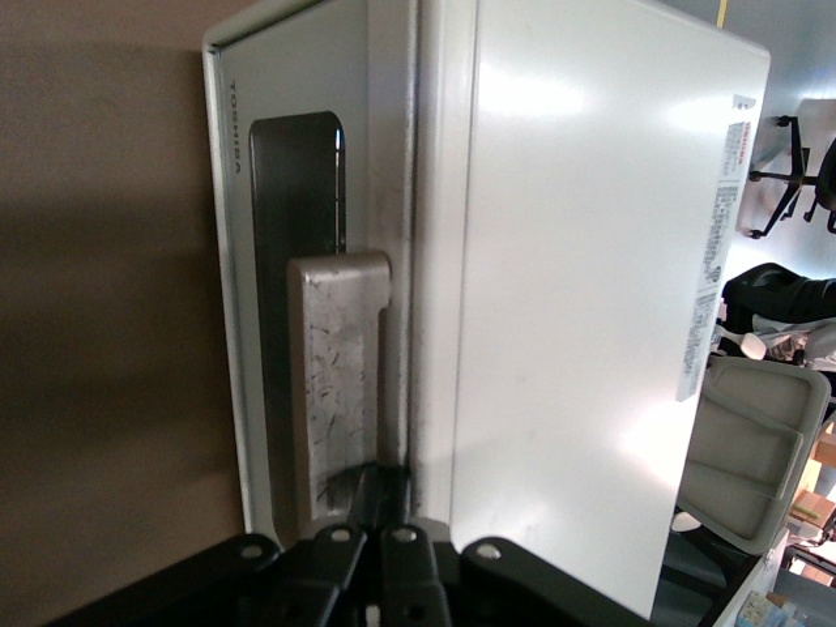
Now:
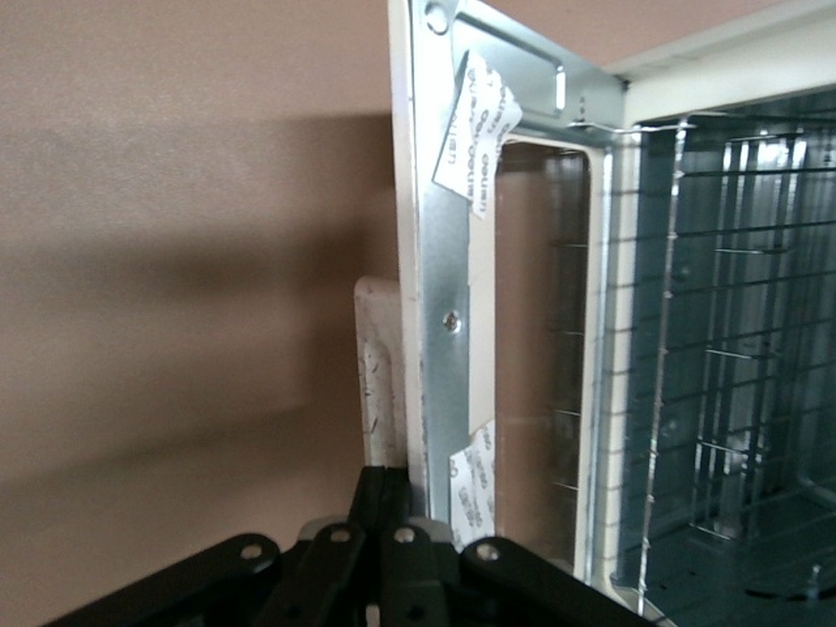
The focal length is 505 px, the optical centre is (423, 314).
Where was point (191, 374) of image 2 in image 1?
out of view
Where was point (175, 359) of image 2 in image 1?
out of view
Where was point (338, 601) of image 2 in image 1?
on the gripper
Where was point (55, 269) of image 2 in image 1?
out of view
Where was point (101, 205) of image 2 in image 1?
out of view
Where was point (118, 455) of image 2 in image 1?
out of view
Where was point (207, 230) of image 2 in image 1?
out of view
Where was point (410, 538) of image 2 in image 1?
on the gripper
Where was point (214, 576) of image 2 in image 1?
on the gripper
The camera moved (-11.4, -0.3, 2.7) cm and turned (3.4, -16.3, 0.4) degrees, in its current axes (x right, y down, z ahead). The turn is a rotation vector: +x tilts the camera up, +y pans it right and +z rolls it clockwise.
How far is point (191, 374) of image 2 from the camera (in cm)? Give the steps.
In image 1: out of view, so can't triangulate
Depth by eye: about 22.2 cm
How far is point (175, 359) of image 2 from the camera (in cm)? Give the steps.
In image 1: out of view, so can't triangulate
Depth by eye: about 21.8 cm
